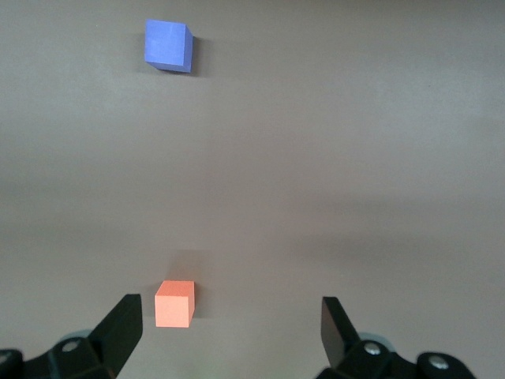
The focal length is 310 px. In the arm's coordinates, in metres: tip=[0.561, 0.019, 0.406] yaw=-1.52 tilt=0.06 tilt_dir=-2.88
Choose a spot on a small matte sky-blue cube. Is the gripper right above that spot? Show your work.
Small matte sky-blue cube: pixel (169, 39)
Spot straight below the gripper: (243, 184)
Error right in the image ≈ -0.105 m
Error up in the image ≈ 0.231 m
Image right, in the arm's axes = (cos(yaw), sin(yaw)) = (cos(-1.52), sin(-1.52)) = (0.051, -0.999)
Image up, in the arm's axes = (-sin(yaw), cos(yaw)) = (0.999, 0.051)
Move = error right × image right + error up × image up = -0.105 × (0.051, -0.999) + 0.231 × (0.999, 0.051) = (0.225, 0.117) m
Goal = tip + move = (0.561, 0.019) + (0.225, 0.117) = (0.786, 0.136) m
Distance to move = √(0.225² + 0.117²) = 0.254 m
Lined up (within 0.02 m)? 0.254 ≥ 0.02, so no
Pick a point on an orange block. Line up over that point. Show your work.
Orange block: pixel (174, 298)
Spot straight below the gripper: (243, 184)
Error right in the image ≈ -0.126 m
Error up in the image ≈ -0.196 m
Image right, in the arm's axes = (cos(yaw), sin(yaw)) = (cos(-1.52), sin(-1.52)) = (0.051, -0.999)
Image up, in the arm's axes = (-sin(yaw), cos(yaw)) = (0.999, 0.051)
Move = error right × image right + error up × image up = -0.126 × (0.051, -0.999) + (-0.196) × (0.999, 0.051) = (-0.202, 0.116) m
Goal = tip + move = (0.561, 0.019) + (-0.202, 0.116) = (0.359, 0.135) m
Distance to move = √((-0.202)² + 0.116²) = 0.233 m
Lined up already (within 0.02 m)? 0.233 ≥ 0.02, so no
